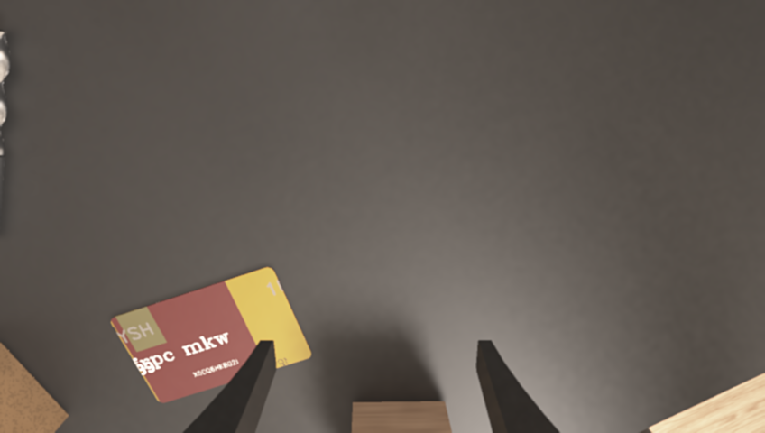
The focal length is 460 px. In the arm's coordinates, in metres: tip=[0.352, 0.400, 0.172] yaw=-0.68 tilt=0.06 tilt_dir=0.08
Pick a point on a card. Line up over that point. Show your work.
Card: pixel (210, 334)
Going straight down, the gripper lands at: (373, 262)
Error right in the picture ≈ -0.083 m
Error up in the picture ≈ -0.036 m
Picture right, in the arm's axes = (cos(yaw), sin(yaw)) = (cos(-0.68), sin(-0.68)) = (0.778, -0.629)
Picture up, in the arm's axes = (-sin(yaw), cos(yaw)) = (0.629, 0.778)
Move = error right × picture right + error up × picture up = -0.083 × (0.778, -0.629) + (-0.036) × (0.629, 0.778) = (-0.087, 0.024) m
Target = tip + move = (0.352, 0.400) + (-0.087, 0.024) = (0.265, 0.424) m
Length of the move = √((-0.087)² + 0.024²) = 0.090 m
Lined up to begin with (within 0.02 m)? 0.090 ≥ 0.02, so no
